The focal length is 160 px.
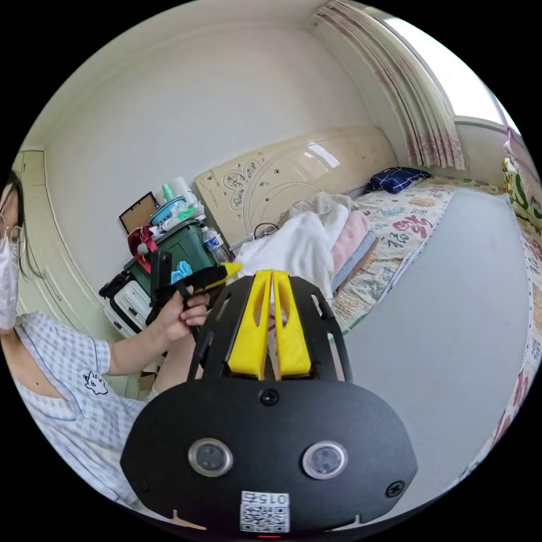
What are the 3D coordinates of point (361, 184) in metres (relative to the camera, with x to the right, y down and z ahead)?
(1.307, -1.290, 1.810)

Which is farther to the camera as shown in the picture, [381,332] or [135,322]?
[135,322]

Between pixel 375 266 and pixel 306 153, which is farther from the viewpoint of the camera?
pixel 306 153

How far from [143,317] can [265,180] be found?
6.131 ft

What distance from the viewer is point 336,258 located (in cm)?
68.9

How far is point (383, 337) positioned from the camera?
40.4cm

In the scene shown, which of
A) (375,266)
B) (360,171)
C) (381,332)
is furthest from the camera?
(360,171)

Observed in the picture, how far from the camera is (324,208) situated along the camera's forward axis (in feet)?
4.181

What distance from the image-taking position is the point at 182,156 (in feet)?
4.539

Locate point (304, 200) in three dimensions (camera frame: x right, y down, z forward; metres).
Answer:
(0.334, -0.714, 1.386)

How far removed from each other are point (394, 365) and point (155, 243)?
1.647 metres

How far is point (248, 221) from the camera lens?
167.9cm

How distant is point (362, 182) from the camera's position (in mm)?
1804

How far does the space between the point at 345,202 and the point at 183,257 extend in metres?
1.504

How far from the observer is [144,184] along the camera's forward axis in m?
1.371

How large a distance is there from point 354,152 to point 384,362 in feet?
8.522

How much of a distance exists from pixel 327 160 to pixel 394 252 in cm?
164.9

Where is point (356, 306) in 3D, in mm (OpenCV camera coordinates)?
(344, 120, 566)

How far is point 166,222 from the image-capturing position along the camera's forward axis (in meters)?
1.123

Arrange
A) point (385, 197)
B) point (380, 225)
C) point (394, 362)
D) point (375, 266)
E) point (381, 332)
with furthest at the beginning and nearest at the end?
point (385, 197) > point (380, 225) > point (375, 266) > point (381, 332) > point (394, 362)

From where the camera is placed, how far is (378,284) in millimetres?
580

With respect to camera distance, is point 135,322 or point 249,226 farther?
point 249,226

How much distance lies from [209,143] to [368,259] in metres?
2.029
